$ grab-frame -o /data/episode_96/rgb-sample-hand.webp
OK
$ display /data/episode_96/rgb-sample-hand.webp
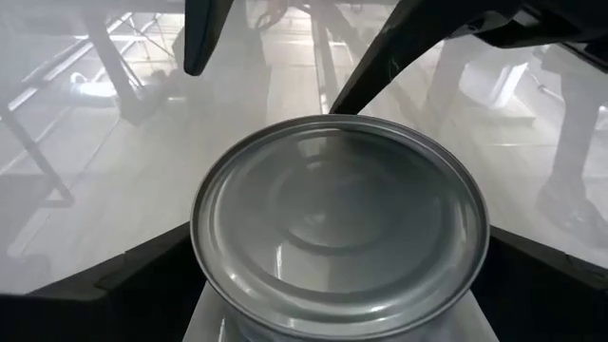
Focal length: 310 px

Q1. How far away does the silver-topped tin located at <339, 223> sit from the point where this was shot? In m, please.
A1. approx. 0.086 meters

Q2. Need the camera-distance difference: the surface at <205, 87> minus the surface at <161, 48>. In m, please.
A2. approx. -0.048 meters

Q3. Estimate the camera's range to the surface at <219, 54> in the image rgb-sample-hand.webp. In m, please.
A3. approx. 0.265 meters

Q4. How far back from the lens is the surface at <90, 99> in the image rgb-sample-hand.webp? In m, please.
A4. approx. 0.201 meters

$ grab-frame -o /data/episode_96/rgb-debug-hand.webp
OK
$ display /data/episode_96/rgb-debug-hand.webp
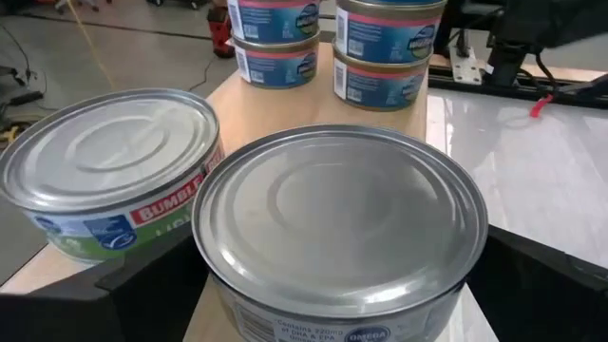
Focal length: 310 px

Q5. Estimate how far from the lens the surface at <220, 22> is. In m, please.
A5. approx. 2.508 meters

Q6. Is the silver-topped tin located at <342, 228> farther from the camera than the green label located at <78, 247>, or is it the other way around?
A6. the green label

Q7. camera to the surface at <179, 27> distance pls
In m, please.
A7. approx. 3.279 meters

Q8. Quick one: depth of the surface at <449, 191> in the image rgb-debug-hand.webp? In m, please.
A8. approx. 0.093 meters

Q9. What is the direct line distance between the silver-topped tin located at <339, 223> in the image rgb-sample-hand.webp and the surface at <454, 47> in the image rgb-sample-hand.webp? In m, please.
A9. approx. 0.294 meters

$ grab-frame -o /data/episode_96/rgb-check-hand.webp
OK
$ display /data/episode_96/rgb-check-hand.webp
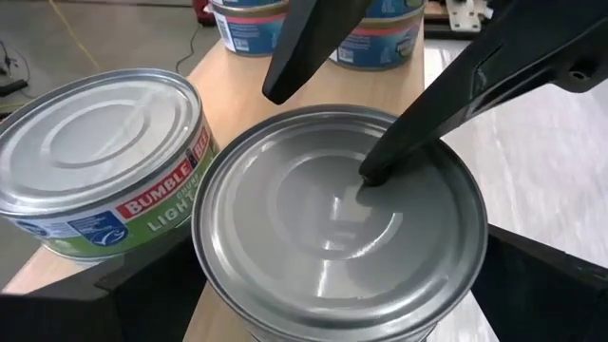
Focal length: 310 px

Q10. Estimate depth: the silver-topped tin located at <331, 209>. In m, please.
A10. approx. 0.098 meters

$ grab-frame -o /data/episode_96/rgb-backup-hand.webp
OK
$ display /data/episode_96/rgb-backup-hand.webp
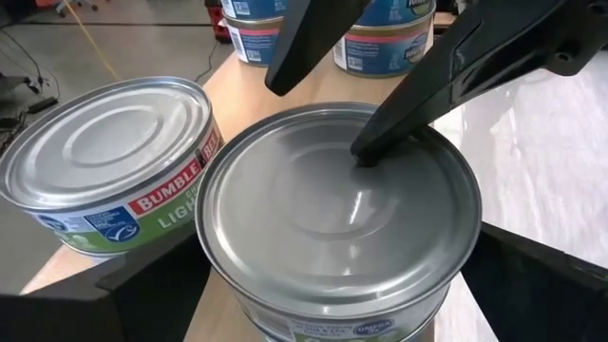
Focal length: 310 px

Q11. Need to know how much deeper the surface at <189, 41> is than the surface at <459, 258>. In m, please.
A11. approx. 2.689 meters

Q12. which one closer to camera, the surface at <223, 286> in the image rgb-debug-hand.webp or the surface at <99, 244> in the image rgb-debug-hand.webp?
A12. the surface at <223, 286> in the image rgb-debug-hand.webp

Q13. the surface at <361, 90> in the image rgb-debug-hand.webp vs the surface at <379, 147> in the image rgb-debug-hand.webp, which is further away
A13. the surface at <361, 90> in the image rgb-debug-hand.webp

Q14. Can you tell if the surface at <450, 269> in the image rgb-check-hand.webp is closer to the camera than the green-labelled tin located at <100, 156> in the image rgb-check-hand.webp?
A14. yep

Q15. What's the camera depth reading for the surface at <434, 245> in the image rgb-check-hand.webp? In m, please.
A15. approx. 0.087 meters

